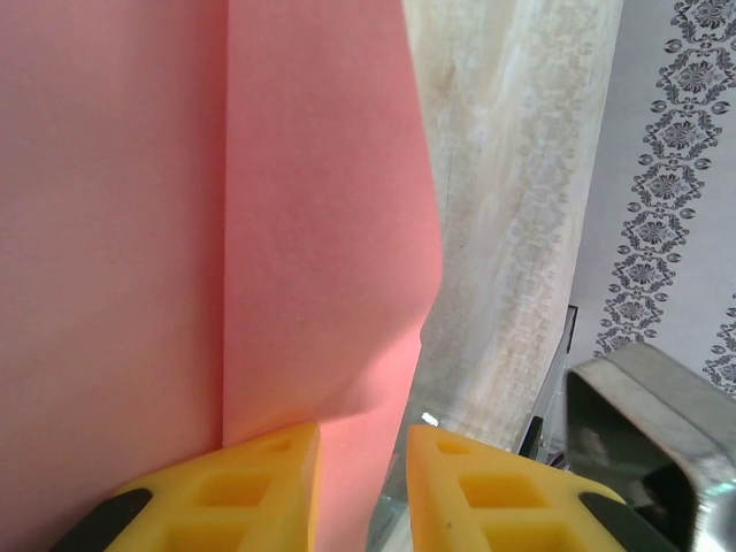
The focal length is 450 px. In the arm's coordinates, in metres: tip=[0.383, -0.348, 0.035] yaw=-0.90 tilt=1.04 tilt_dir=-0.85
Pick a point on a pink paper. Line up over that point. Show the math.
Pink paper: at (334, 227)
Where the gripper would land: (329, 430)
Offset right in the picture ~ 0.005 m
Offset up in the picture ~ 0.043 m
Picture right, in the arm's axes = (cos(yaw), sin(yaw)) = (cos(-0.90), sin(-0.90)) = (0.622, -0.783)
Picture up, in the arm's axes = (-sin(yaw), cos(yaw)) = (0.783, 0.622)
Move = offset right * picture right + offset up * picture up = 0.005 * (0.622, -0.783) + 0.043 * (0.783, 0.622) = (0.037, 0.023) m
Goal = tip + move = (0.383, -0.348) + (0.037, 0.023) = (0.420, -0.325) m
Length of the move = sqrt(0.037**2 + 0.023**2) = 0.044 m
Already lined up (within 0.02 m)? 0.044 >= 0.02, so no
